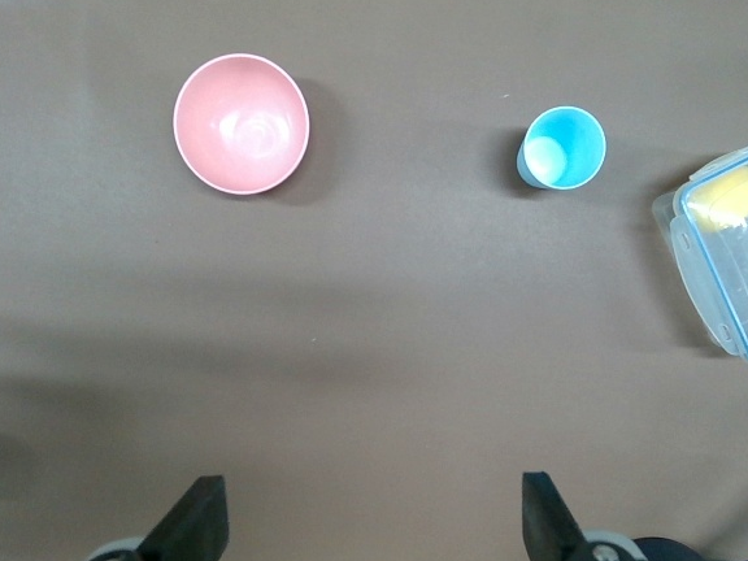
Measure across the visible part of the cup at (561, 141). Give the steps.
True span ~ 8.1 cm
Opposite edges: (561, 107), (561, 190)
Span in the image = 190 - 107 = 83 px
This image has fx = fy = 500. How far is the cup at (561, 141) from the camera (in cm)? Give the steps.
Distance = focal length * true span / span in the image = 500 * 8.1 / 83 = 48.8 cm
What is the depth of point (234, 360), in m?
0.57
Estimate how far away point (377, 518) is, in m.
0.59
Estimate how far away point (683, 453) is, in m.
0.58
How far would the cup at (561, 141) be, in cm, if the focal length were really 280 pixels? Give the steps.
Distance = focal length * true span / span in the image = 280 * 8.1 / 83 = 27.3 cm
